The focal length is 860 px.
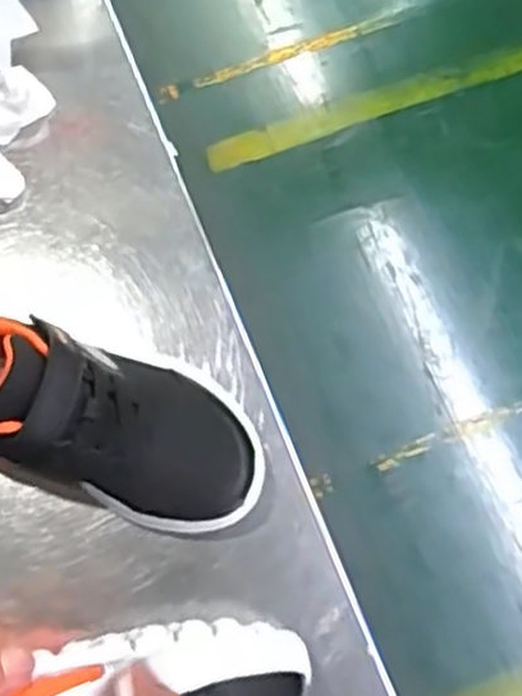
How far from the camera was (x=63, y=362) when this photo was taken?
1.389ft

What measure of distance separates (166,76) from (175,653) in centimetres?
36.6

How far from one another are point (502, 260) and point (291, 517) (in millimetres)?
217

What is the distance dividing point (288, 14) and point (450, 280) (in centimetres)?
22.5

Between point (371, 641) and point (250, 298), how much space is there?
0.199 metres

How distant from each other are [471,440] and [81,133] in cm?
30.6

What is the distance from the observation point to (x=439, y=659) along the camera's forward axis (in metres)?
0.519

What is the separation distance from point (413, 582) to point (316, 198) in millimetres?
233

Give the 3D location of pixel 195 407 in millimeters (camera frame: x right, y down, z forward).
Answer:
(-36, 29, 467)

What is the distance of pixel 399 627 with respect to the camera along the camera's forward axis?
51.9cm

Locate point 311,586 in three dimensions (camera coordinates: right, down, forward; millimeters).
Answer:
(24, 122, 500)

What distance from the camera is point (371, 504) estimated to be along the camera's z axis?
1.757 feet

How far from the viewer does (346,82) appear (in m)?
0.596

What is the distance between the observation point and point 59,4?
1.844 ft

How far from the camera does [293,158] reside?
1.901ft

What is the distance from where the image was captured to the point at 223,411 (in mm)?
477

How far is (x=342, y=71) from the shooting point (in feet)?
1.960

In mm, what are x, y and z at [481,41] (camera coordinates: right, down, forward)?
(158, -221, 610)
